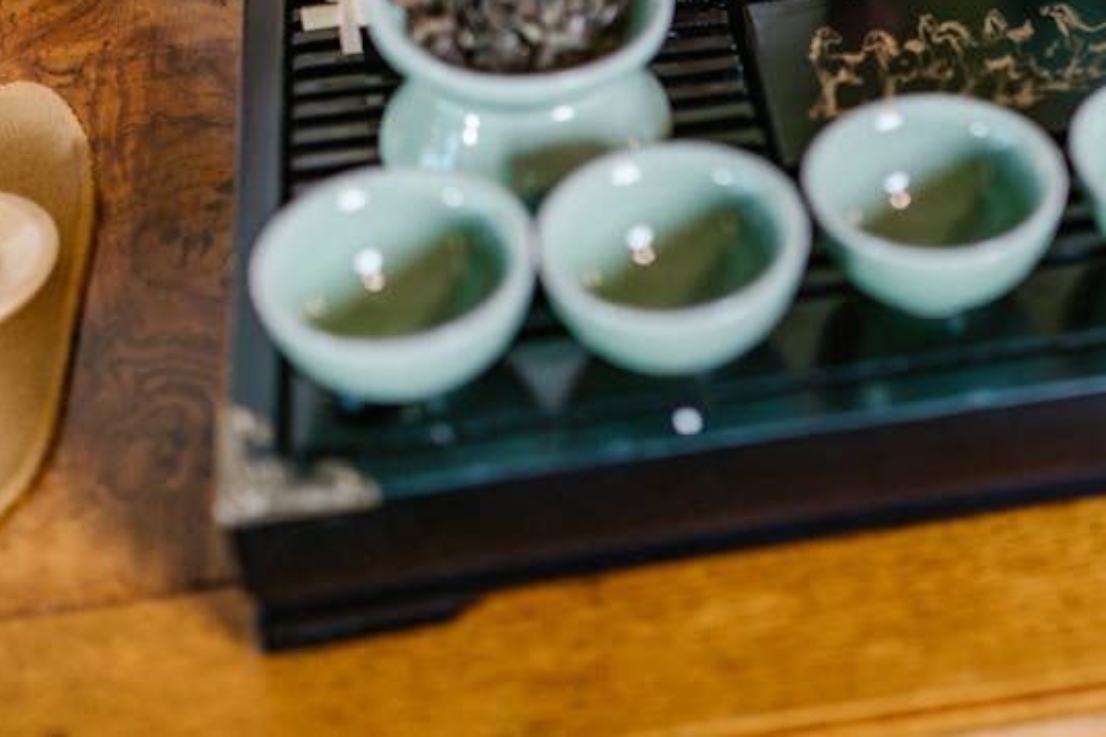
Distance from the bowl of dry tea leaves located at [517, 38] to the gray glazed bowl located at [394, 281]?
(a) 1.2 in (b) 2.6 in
b
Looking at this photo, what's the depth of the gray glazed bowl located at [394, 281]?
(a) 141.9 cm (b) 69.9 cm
b
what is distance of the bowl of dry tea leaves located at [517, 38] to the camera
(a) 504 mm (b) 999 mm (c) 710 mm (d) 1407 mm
c
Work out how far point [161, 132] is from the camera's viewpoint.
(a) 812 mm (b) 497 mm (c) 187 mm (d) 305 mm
a
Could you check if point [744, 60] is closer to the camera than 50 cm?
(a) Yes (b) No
b
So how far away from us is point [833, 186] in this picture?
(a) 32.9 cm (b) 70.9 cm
b
